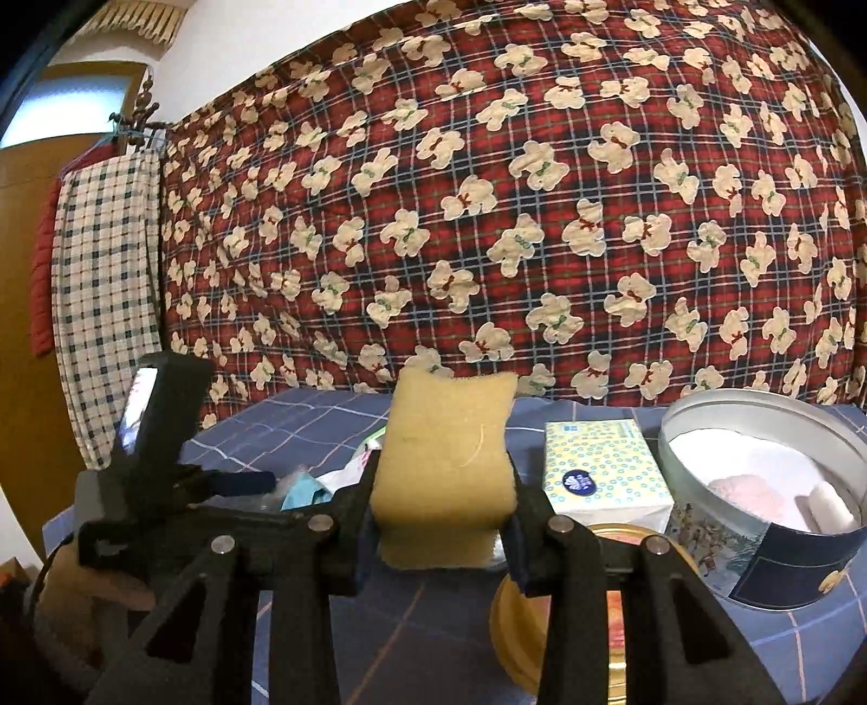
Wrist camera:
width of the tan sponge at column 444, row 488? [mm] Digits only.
38
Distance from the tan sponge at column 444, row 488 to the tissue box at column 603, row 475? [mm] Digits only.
173
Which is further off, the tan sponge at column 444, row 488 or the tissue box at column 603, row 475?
tissue box
